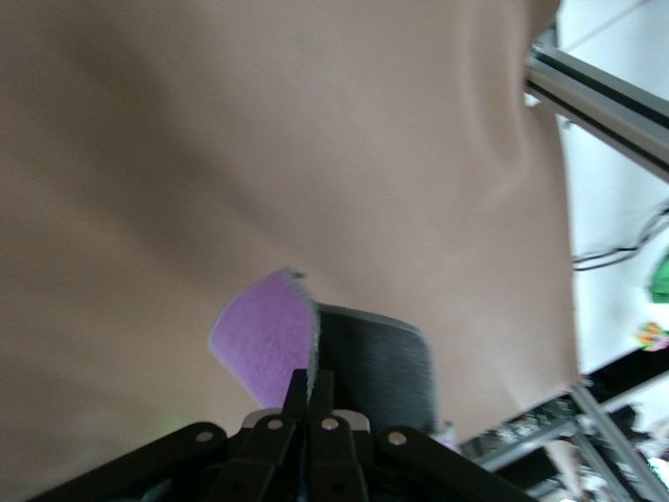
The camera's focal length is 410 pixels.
Operator: I'd like to know the distance between pixel x=40, y=389 and the towel at x=314, y=350.
A) 60 centimetres
B) 595 centimetres
C) 277 centimetres
D) 129 centimetres
Robot: A
Operator: How far do you reckon pixel x=556, y=385 is from pixel x=175, y=211?
A) 237 centimetres
B) 864 centimetres
C) 124 centimetres
D) 453 centimetres
Robot: C
Operator: Estimate the camera's range to the towel at x=314, y=350.
A) 7 centimetres
B) 11 centimetres
C) 16 centimetres
Robot: C
Operator: I need to know which is nearer the camera, pixel x=40, y=389 or pixel x=367, y=24.
A) pixel x=367, y=24
B) pixel x=40, y=389
Robot: A
Operator: Is pixel x=556, y=385 more remote from the camera than pixel x=238, y=52?
A) No
B) Yes
Robot: B
Operator: Depth estimate for pixel x=367, y=395, please.
A) 10 centimetres
B) 18 centimetres
Robot: B
